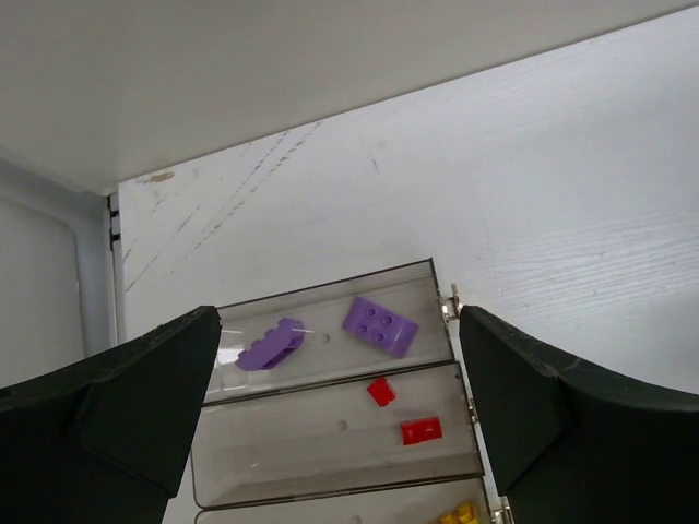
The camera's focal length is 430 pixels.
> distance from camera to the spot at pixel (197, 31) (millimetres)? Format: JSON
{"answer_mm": 309}
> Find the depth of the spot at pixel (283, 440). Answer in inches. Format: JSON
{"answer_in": 15.2}
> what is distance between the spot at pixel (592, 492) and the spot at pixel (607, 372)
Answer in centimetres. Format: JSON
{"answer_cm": 2.6}
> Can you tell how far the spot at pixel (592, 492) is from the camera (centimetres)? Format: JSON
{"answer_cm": 6.8}
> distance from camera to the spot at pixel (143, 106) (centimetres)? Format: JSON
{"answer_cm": 37.8}
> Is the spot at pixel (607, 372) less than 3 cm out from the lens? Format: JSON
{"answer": false}
